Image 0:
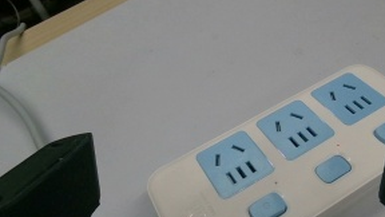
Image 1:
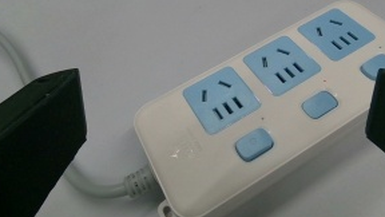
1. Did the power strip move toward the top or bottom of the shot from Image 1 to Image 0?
bottom
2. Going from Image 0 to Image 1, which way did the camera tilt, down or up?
down
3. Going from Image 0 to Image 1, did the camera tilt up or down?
down
